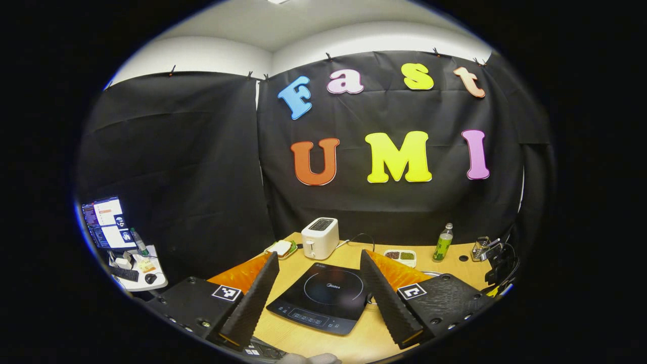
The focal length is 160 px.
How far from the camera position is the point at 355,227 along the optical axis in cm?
86.1

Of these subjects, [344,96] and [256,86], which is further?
[256,86]

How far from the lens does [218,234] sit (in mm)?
785

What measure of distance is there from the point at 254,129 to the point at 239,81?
0.473m

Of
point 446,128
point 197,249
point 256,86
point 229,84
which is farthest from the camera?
point 256,86

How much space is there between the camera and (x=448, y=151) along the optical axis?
61.2 centimetres

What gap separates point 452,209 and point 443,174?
8.43 inches

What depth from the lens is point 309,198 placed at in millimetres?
953

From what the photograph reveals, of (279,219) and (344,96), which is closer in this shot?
(344,96)

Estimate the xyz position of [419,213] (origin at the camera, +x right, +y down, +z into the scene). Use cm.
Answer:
(50.1, 17.1, 71.6)

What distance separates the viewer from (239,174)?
0.912 m

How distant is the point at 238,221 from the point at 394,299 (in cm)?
102.7

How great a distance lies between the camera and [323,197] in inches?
36.27

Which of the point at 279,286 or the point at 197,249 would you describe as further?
the point at 197,249

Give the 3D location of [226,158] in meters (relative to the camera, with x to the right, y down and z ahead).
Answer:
(-0.587, -0.179, 0.846)

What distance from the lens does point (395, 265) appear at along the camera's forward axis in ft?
0.349

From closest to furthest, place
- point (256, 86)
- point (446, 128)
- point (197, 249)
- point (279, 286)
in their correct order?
point (279, 286) < point (446, 128) < point (197, 249) < point (256, 86)

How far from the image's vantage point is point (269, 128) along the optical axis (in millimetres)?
1009

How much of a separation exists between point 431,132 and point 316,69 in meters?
0.824

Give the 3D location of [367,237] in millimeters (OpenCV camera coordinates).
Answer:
(246, 336, 829)

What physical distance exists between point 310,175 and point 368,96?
614 mm

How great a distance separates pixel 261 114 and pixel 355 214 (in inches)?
39.55

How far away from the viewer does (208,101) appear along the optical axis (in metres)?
0.701
